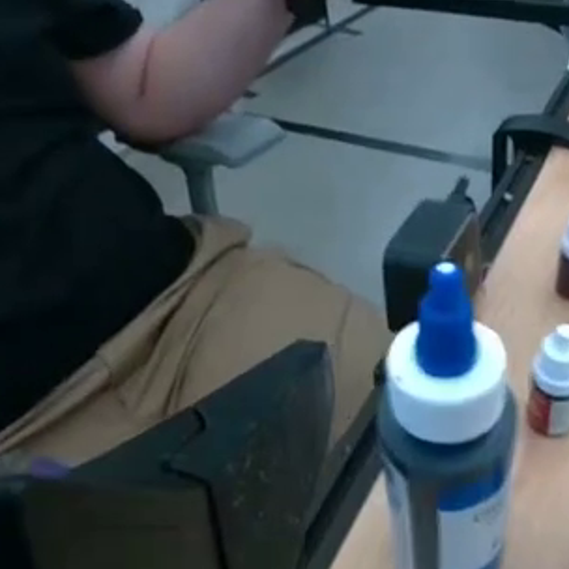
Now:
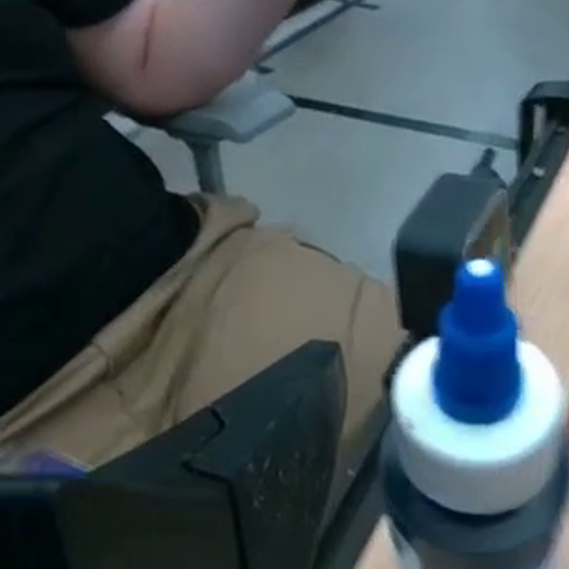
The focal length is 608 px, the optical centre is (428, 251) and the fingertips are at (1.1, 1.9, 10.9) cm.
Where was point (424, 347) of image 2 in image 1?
[407, 329]
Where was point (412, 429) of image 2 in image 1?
[400, 383]
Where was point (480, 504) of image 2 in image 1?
[449, 435]
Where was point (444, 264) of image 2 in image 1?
[422, 270]
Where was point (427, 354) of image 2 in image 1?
[409, 332]
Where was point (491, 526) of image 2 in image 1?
[457, 455]
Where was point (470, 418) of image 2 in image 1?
[442, 373]
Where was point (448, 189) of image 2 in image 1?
[427, 213]
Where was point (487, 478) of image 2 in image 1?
[455, 414]
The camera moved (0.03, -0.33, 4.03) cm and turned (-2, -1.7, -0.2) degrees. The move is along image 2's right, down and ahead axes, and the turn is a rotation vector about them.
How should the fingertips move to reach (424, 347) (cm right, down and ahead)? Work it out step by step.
Same point in image 1: (407, 329)
Lens distortion: small
Without the rotation = (407, 329) rotated by (2, 1.7, 0.2) degrees = (425, 307)
Shift in y = 307 - 347 = -40 px
Pixels from centre = 307 - 251 = 56 px
Depth = (focal length * move down - pixels from centre * move ahead) / shift = (608 * (-0.33) - 56 * 4.03) / (-40) = (-200.64 - 225.68) / (-40) = -426.32 / (-40) = 10.7 cm
Right of the camera = (x - centre x) * depth / focal length = (424 - 428) * 10.7 / 608 = -0.1 cm
Down from the camera = (y - centre y) * depth / focal length = (347 - 251) * 10.7 / 608 = 1.7 cm
Offset = (right, down, depth) - fingertips = (-0.1, 1.7, 10.7) - (1.1, 1.9, 10.9) = (-1.2, -0.2, -0.2) cm
Would the fingertips close on that exact spot? yes
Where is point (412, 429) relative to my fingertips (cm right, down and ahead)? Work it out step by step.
Same point in image 1: (400, 383)
Lens distortion: small
Without the rotation = (400, 383) rotated by (2, 1.7, 0.2) degrees = (418, 361)
Shift in y = 361 - 429 = -68 px
Pixels from centre = 361 - 251 = 110 px
Depth = (focal length * move down - pixels from centre * move ahead) / shift = (608 * (-0.33) - 110 * 4.03) / (-68) = (-200.64 - 443.3) / (-68) = -643.94 / (-68) = 9.5 cm
Right of the camera = (x - centre x) * depth / focal length = (412 - 428) * 9.5 / 608 = -0.2 cm
Down from the camera = (y - centre y) * depth / focal length = (429 - 251) * 9.5 / 608 = 2.8 cm
Offset = (right, down, depth) - fingertips = (-0.2, 2.8, 9.5) - (1.1, 1.9, 10.9) = (-1.3, 0.9, -1.4) cm
Would the fingertips close on that exact spot? yes
